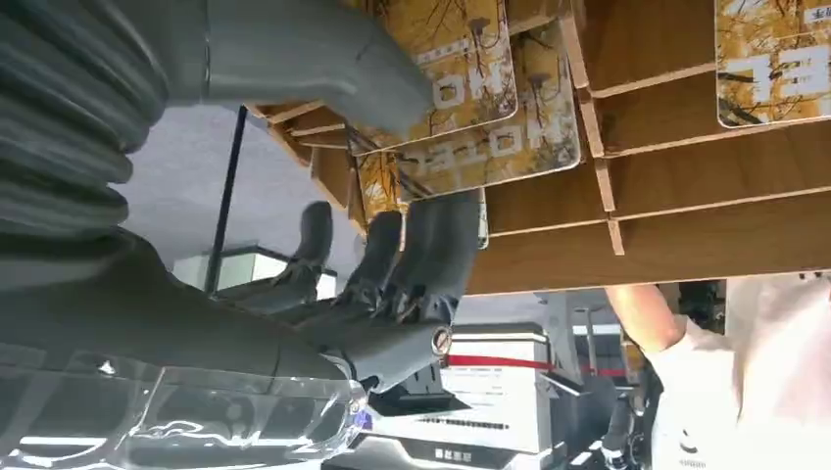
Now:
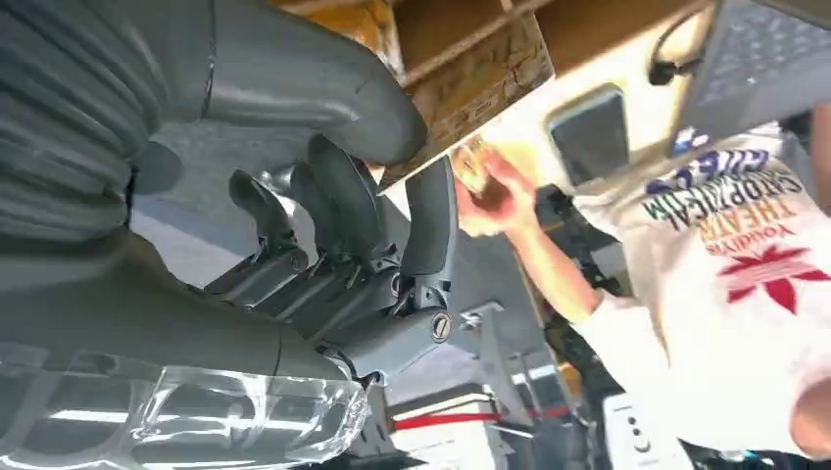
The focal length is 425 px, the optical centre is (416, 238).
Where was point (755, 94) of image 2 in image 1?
out of view
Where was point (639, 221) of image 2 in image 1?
hidden
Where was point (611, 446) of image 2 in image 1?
[656, 435]
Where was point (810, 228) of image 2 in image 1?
out of view
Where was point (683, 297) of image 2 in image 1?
[780, 354]
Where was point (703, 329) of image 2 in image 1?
[792, 394]
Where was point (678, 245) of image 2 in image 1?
[795, 294]
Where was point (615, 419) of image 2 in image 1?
[669, 413]
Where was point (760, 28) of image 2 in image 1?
out of view
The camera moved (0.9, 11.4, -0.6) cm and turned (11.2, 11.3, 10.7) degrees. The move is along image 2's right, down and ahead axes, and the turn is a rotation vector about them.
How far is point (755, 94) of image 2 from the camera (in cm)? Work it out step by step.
Match in image 1: out of view, so can't triangulate
Depth ~ 45.1 cm
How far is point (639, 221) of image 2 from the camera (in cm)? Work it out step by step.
Match in image 1: hidden, so can't triangulate
Depth ~ 79.4 cm
